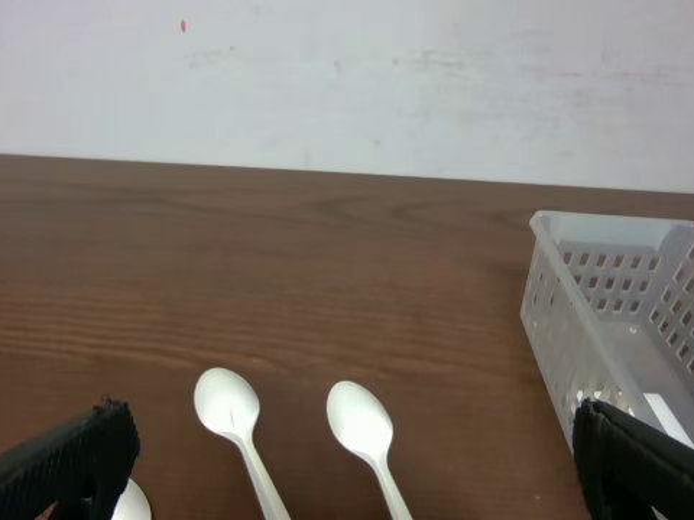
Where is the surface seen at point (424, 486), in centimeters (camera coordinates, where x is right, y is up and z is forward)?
(4.3, -12.6, 26.1)

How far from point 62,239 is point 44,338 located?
14.7 centimetres

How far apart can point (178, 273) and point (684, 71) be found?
0.588 metres

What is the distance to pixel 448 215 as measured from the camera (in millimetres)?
532

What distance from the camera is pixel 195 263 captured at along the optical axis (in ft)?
1.410

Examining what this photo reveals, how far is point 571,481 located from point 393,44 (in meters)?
0.452

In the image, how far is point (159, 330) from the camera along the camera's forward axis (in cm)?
35.4

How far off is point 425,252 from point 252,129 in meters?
0.275

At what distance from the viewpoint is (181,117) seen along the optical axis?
22.78 inches

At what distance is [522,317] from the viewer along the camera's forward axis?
0.384m

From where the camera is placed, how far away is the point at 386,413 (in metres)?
0.297

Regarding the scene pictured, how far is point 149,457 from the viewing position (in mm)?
267

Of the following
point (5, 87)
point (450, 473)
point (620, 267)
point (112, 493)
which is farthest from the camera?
point (5, 87)

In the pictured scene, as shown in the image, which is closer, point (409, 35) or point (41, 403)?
point (41, 403)

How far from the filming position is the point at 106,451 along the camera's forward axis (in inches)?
3.35

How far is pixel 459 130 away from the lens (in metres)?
0.573

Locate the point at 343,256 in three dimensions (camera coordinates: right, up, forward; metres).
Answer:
(-0.004, 0.004, 0.452)

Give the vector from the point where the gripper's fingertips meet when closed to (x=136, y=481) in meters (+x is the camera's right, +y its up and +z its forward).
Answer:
(-0.114, -0.087, 0.159)

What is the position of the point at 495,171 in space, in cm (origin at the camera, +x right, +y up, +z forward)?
(19.0, 11.4, 60.2)

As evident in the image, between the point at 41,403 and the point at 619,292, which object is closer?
the point at 41,403

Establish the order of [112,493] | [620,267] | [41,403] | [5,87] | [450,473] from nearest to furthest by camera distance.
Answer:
[112,493] → [450,473] → [41,403] → [620,267] → [5,87]

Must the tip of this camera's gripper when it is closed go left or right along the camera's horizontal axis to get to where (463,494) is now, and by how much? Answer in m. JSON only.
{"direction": "right", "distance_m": 0.065}

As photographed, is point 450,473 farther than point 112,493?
Yes

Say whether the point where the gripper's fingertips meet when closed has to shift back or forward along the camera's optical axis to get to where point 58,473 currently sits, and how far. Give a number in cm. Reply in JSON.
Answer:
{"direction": "back", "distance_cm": 2.3}

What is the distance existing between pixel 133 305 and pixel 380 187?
0.328 meters

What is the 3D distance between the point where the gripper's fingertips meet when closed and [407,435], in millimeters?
210

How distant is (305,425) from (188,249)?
23.3 centimetres
